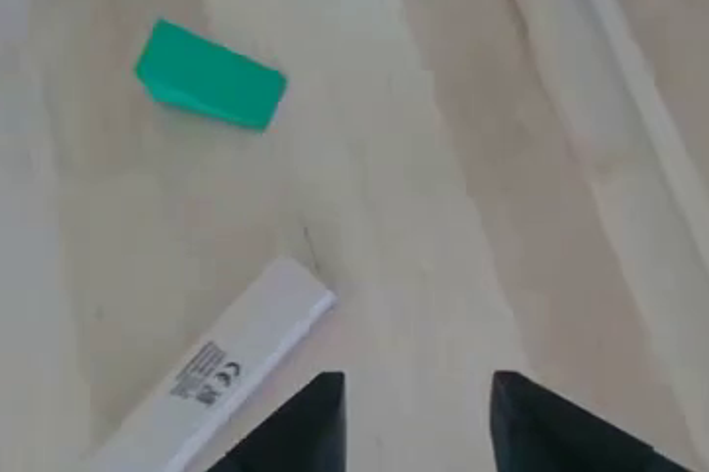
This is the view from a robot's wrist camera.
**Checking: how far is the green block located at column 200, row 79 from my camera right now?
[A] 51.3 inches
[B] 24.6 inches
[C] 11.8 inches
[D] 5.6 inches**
C

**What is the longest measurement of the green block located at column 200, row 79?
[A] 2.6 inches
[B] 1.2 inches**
A

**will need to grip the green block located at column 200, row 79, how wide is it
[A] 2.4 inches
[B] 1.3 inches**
B

